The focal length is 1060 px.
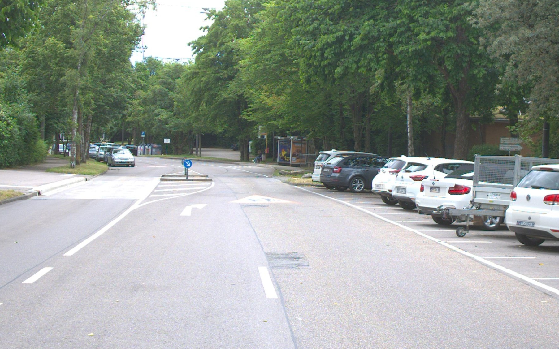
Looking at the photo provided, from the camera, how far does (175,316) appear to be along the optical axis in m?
9.79

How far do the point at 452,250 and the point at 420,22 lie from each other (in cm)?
2105

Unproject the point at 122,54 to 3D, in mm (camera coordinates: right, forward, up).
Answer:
(-9180, 62085, 6999)

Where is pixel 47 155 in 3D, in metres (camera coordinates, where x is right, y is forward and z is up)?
(-14.92, 68.23, 1.23)

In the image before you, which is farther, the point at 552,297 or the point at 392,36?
the point at 392,36

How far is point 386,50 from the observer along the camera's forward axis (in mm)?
40902

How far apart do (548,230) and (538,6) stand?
1043 centimetres

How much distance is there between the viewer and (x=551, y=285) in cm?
1272

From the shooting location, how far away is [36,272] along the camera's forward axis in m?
13.0

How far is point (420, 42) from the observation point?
36.3 meters

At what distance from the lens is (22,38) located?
96.0ft

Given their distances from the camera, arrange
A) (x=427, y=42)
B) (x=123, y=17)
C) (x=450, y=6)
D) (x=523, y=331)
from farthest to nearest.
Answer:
(x=123, y=17) > (x=450, y=6) > (x=427, y=42) > (x=523, y=331)

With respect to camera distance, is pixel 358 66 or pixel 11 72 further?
pixel 11 72

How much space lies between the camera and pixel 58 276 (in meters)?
12.8

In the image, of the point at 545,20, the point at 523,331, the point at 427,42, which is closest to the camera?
the point at 523,331

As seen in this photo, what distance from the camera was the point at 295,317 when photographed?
9.80 metres

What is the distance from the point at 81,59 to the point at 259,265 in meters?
45.8

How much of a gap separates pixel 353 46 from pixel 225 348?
2993cm

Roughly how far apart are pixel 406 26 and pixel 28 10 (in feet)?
47.1

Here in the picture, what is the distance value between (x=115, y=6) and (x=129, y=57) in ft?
15.1

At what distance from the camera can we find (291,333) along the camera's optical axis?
8988mm

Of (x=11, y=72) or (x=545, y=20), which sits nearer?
(x=545, y=20)

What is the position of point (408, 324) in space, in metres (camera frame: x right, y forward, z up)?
(1.15, 9.45, -1.32)
